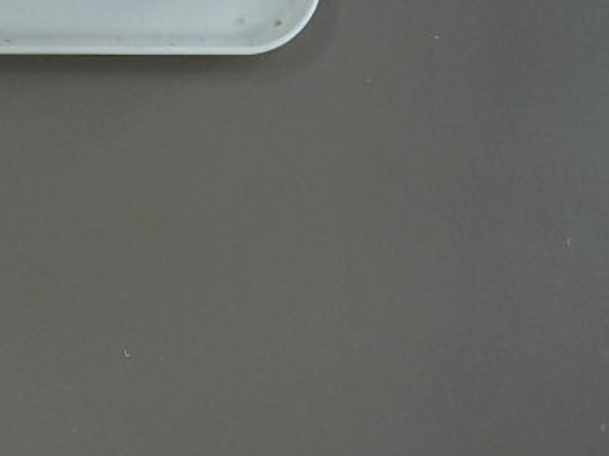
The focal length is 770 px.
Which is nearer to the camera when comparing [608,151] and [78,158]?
[78,158]

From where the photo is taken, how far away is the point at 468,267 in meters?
0.362

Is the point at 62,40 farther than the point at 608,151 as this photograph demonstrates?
No

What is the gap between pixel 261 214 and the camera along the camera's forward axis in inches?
13.87

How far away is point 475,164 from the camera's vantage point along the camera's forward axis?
36.0cm

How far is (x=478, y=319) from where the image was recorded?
0.364 m

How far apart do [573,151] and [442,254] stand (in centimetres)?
7.6

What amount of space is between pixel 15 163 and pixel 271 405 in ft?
0.527

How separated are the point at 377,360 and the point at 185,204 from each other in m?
0.114

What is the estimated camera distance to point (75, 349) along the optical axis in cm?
34.7

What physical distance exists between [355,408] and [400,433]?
24 mm

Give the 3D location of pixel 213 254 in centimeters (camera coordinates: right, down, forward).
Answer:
(-4.2, 1.2, 35.1)

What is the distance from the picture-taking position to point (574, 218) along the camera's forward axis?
0.366 m

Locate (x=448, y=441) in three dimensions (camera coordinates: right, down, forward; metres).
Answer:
(0.066, 0.098, 0.365)

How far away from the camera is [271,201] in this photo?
0.352 meters

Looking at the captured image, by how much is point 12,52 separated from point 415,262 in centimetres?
20.4

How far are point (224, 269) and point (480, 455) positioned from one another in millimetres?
145

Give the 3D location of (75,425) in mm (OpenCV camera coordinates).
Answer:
(-105, 90, 349)

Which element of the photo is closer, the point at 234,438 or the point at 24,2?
the point at 24,2

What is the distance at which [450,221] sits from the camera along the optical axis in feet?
1.182

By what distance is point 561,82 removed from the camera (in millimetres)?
362
